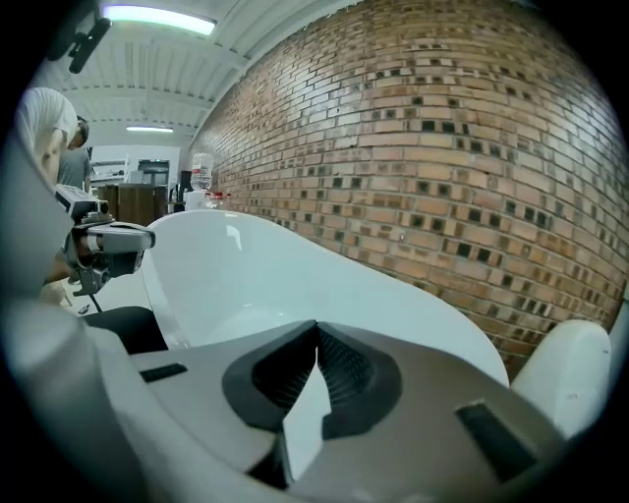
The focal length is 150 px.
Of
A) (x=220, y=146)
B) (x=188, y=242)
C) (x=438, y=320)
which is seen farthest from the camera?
(x=220, y=146)

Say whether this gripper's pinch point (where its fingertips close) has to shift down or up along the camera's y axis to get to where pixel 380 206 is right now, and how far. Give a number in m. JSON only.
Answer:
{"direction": "up", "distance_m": 0.222}

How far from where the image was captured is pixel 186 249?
618 millimetres

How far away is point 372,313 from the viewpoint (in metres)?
0.53

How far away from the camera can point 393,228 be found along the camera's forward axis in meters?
0.51

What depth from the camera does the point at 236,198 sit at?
4.162 feet

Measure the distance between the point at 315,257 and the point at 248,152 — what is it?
108.3 centimetres

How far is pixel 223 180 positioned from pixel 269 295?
1.48 metres

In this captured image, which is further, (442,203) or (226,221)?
(226,221)

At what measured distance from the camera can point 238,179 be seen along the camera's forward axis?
1.20 metres

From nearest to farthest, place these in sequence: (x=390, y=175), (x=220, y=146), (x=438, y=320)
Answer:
(x=438, y=320) < (x=390, y=175) < (x=220, y=146)

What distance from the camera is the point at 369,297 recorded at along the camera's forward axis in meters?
0.55

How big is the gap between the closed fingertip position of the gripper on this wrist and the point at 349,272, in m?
0.52

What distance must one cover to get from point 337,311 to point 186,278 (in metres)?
0.76

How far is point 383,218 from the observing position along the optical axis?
0.53 metres

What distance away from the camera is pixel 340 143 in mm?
578

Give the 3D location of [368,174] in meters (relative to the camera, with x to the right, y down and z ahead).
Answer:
(0.212, -0.306, 0.536)

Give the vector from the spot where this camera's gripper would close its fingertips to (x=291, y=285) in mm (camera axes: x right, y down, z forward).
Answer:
(-118, 130, 656)

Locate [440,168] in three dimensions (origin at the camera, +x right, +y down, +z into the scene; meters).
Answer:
(0.424, -0.278, 0.372)

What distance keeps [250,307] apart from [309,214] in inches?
24.12

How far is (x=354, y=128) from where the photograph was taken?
20.59 inches

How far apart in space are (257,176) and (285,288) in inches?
33.21

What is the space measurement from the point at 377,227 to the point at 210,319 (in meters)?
0.91

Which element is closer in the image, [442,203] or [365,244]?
[442,203]

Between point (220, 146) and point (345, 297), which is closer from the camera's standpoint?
point (345, 297)

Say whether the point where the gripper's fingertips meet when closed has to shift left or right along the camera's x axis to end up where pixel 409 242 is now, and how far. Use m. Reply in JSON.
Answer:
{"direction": "right", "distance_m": 0.350}

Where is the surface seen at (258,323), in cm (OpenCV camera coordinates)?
(-29.7, 38.7, 71.1)
